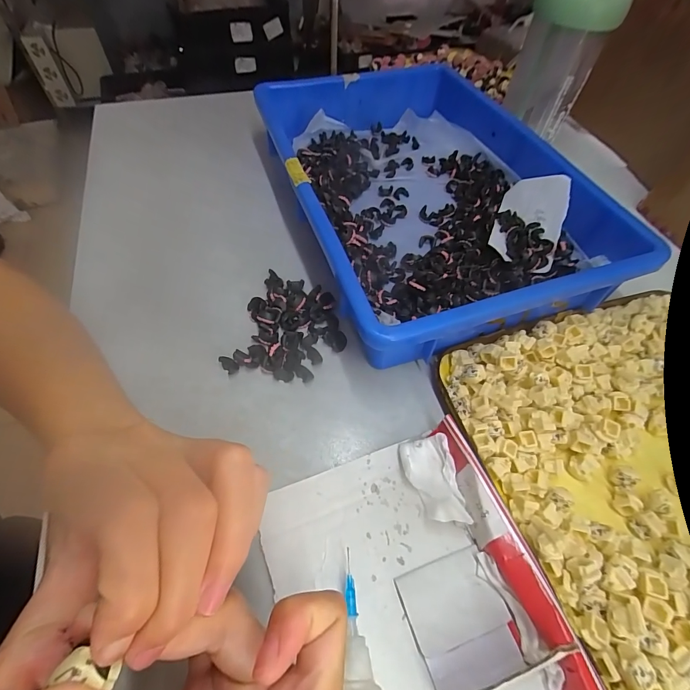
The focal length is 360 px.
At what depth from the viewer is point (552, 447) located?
240 mm

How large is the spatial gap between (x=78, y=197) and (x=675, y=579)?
2084 mm

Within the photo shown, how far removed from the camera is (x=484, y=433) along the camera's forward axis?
239 millimetres

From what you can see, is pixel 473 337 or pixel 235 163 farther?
pixel 235 163

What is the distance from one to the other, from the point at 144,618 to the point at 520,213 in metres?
0.381

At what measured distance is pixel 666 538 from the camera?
0.694 ft

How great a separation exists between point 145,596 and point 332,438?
0.522 ft

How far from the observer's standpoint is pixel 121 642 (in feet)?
0.324

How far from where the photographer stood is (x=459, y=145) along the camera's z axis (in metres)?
0.417

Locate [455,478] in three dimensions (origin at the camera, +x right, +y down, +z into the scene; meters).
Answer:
(0.069, 0.084, 0.227)

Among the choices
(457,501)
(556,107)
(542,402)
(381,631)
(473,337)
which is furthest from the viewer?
(556,107)

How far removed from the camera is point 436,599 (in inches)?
7.73

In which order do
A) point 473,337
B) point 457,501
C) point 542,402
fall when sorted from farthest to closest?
point 473,337 → point 542,402 → point 457,501

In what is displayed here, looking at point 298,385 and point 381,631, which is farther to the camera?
point 298,385

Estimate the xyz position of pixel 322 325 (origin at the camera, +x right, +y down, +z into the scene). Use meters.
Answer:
(-0.019, -0.016, 0.299)

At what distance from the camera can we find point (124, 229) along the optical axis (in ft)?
1.167

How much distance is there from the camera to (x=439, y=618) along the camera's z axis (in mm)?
192

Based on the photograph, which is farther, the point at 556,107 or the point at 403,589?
the point at 556,107

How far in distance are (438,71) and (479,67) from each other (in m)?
0.203

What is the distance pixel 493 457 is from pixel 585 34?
39.7 cm

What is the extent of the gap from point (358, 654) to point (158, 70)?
91.22 inches

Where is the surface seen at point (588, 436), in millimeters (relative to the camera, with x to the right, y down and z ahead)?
(157, 59, 234)

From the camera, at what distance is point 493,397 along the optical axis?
0.249 m
